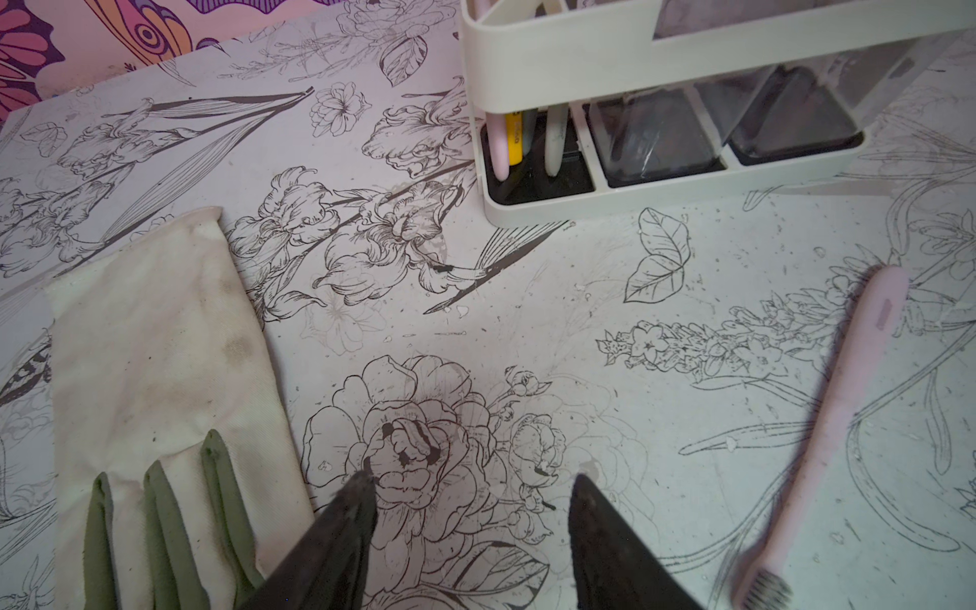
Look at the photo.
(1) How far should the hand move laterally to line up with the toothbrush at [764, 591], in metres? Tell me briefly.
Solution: 0.113 meters to the right.
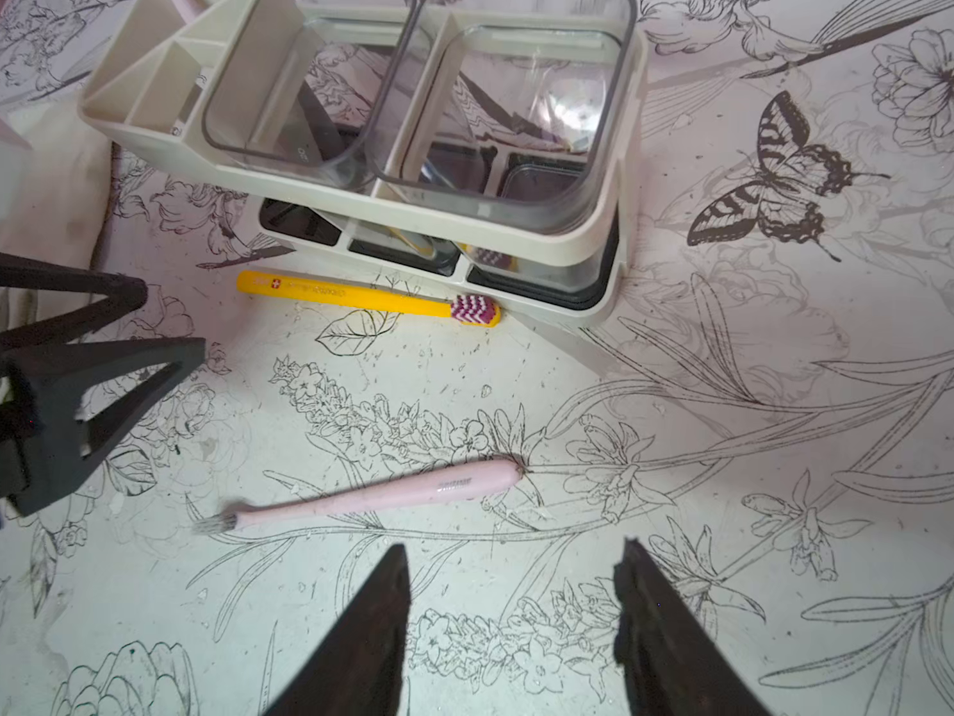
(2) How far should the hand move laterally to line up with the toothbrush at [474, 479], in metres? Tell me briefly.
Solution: 0.020 meters to the left.
